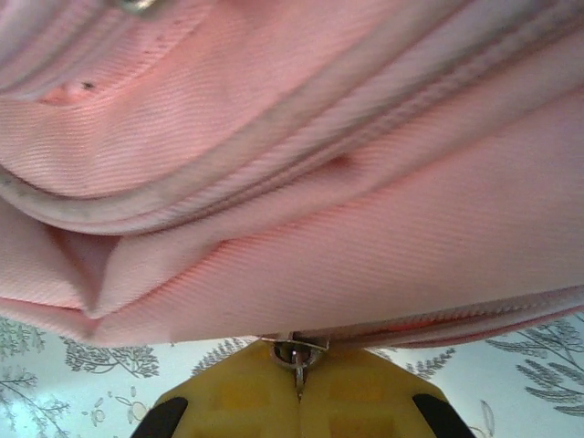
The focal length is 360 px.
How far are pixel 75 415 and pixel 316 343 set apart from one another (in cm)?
17.1

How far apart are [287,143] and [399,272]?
3.3cm

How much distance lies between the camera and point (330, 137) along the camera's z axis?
64 millimetres

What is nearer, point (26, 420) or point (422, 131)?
point (422, 131)

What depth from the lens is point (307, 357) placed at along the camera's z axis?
2.99 inches

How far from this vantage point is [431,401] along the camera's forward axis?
0.060 m

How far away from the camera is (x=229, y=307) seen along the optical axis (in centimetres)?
7.7

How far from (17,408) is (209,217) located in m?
0.211

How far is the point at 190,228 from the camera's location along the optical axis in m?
0.076

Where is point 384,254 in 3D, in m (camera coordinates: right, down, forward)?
(0.017, 0.007, 0.069)

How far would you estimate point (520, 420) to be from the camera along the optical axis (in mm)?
115

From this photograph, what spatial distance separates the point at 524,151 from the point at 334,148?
0.112ft

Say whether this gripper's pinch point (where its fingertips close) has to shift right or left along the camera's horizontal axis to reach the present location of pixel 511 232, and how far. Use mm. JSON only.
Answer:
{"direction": "right", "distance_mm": 39}

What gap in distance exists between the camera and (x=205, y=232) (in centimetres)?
7.5

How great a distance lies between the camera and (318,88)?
62 mm

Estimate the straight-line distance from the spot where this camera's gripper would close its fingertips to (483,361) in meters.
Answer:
0.068

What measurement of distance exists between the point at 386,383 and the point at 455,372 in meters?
0.070

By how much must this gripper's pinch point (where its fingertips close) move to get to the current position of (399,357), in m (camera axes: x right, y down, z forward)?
(0.036, 0.014, 0.034)

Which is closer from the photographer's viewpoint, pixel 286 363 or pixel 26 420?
pixel 286 363

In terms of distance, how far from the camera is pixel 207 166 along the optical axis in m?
0.070

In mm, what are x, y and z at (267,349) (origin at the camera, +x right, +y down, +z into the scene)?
(-6, 30, 81)

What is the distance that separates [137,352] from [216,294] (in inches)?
4.60

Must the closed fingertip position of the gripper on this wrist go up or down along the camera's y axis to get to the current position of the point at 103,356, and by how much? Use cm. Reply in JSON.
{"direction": "down", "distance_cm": 3.2}

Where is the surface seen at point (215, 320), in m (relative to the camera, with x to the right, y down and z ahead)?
(-0.017, 0.023, 0.078)
